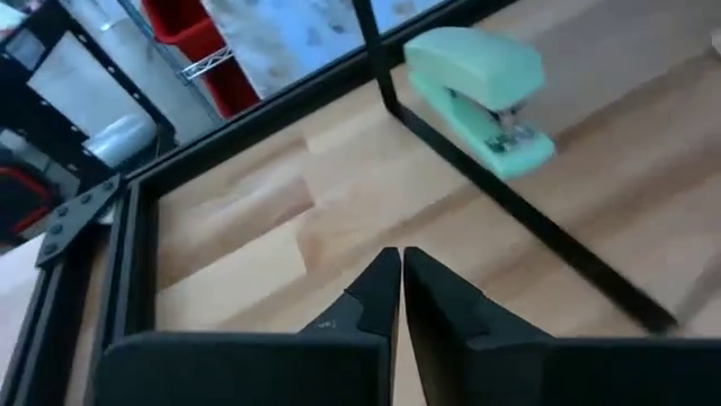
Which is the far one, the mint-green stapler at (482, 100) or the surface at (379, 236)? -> the surface at (379, 236)
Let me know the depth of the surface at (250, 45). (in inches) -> roughly 43.4 in
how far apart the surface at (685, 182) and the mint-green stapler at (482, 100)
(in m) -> roughly 0.098 m
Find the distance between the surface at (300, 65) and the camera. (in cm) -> roughly 119.2 cm
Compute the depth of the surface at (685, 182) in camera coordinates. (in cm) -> roughly 16.4 cm
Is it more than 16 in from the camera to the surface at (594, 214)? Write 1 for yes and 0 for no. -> 0
